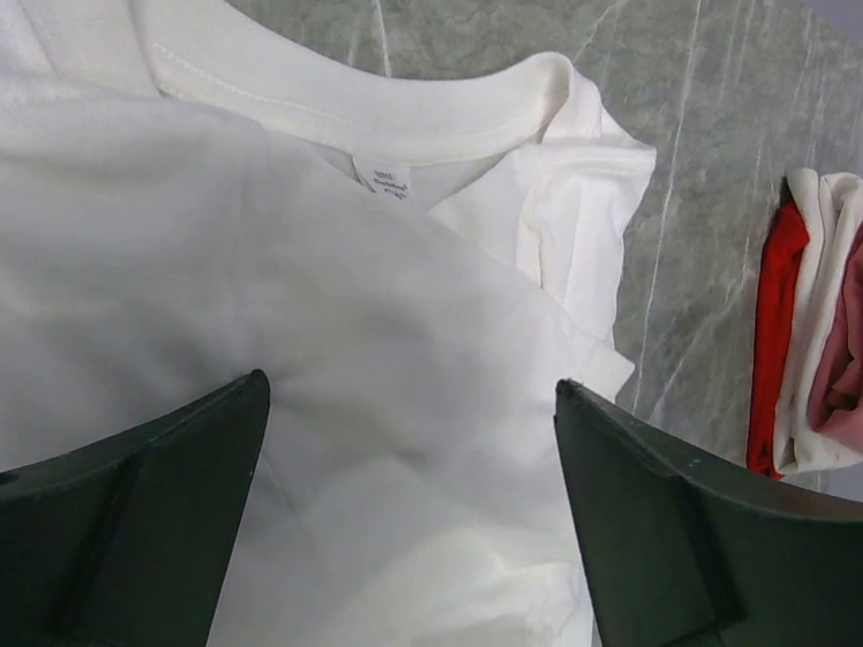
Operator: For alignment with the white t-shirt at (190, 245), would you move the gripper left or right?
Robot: For the white t-shirt at (190, 245), it's left.
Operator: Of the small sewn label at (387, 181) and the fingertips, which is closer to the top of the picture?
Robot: The small sewn label at (387, 181) is nearer the top of the picture than the fingertips.
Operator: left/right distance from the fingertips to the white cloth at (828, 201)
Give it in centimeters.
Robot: 28.6 centimeters to the right or so.
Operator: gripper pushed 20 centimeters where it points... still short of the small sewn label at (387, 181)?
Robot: No
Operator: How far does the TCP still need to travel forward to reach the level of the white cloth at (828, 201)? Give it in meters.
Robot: Around 0.227 meters to go.
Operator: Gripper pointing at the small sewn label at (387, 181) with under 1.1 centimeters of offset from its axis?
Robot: No
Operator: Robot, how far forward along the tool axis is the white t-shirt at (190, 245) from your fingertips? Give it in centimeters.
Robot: About 2.2 centimeters.
